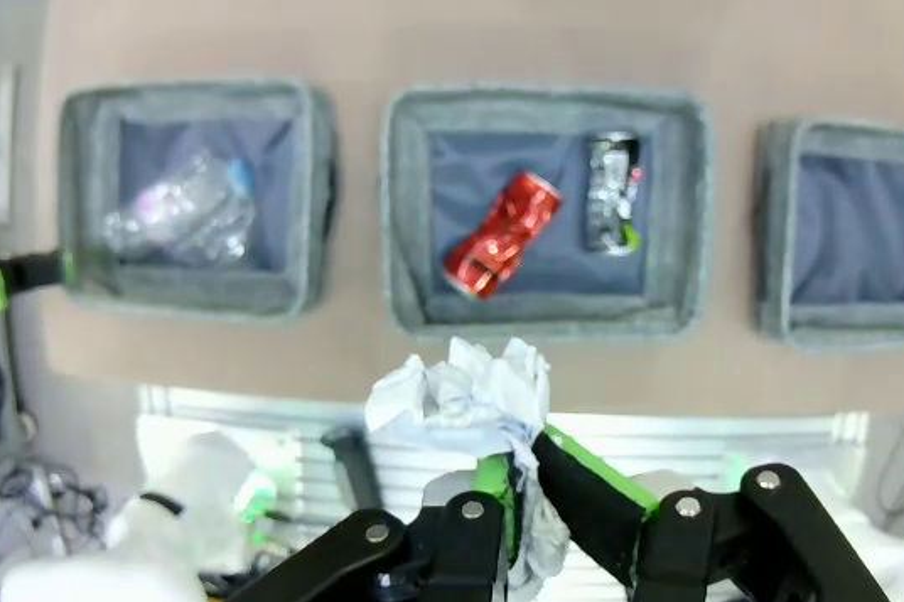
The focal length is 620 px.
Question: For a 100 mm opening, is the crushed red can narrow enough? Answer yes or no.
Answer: Yes

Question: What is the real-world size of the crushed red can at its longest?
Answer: 124 mm

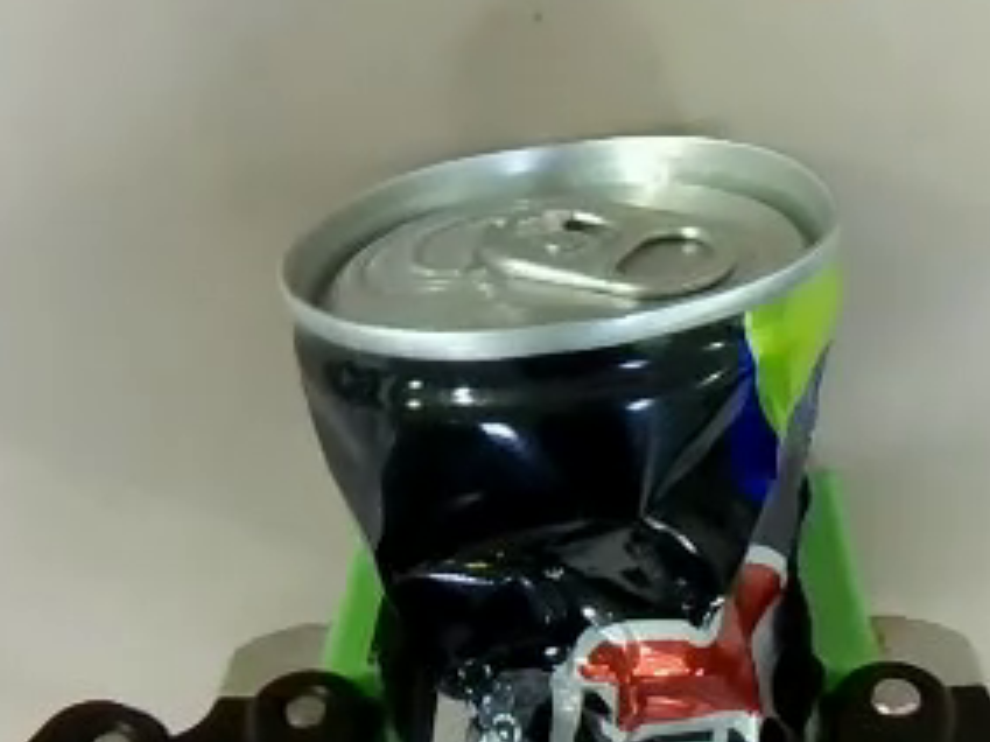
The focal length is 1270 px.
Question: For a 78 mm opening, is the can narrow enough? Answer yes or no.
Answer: Yes

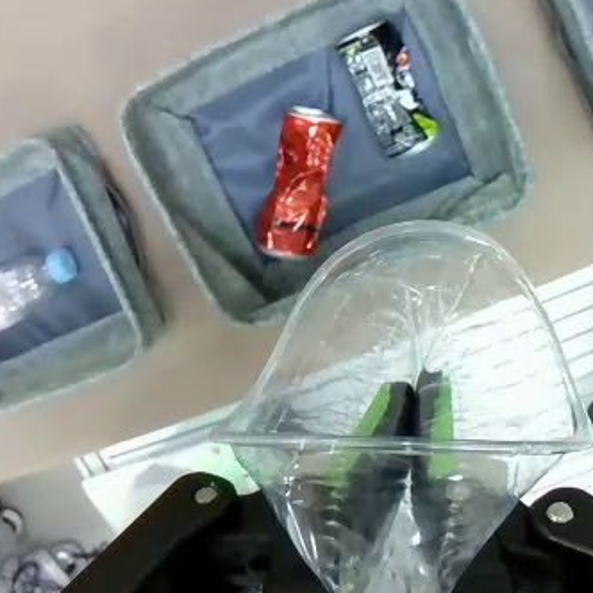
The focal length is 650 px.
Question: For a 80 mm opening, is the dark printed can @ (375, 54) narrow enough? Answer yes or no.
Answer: Yes

